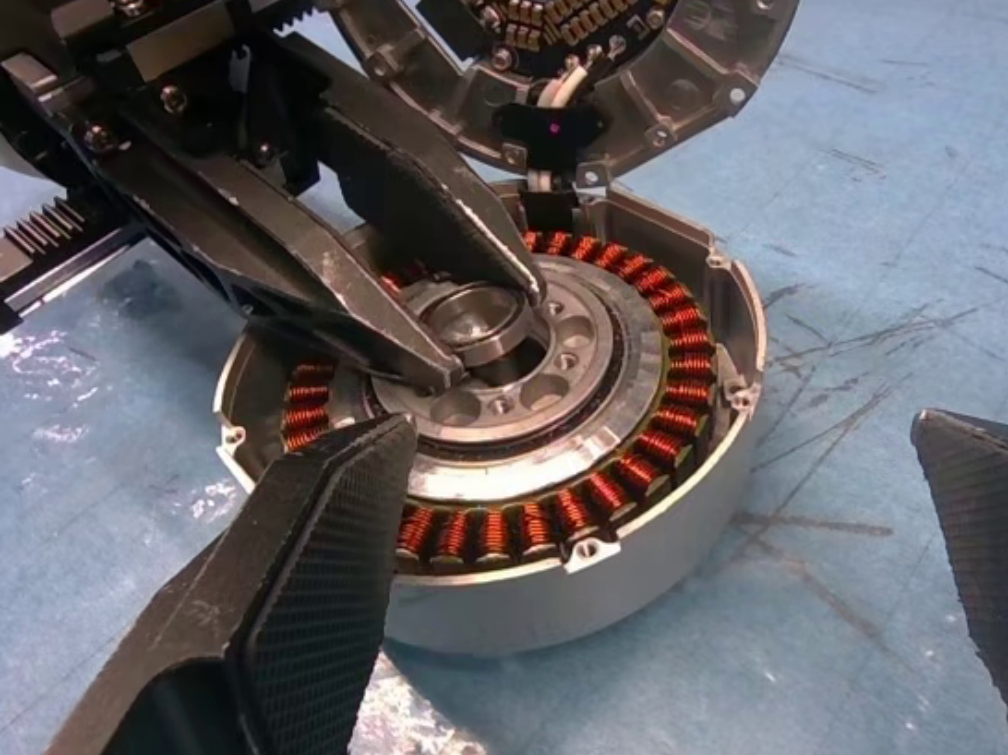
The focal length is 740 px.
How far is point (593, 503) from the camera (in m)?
0.116
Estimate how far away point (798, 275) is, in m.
0.184
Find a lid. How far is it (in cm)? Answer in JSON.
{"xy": [684, 0], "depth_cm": 13.1}
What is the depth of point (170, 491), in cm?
16.3
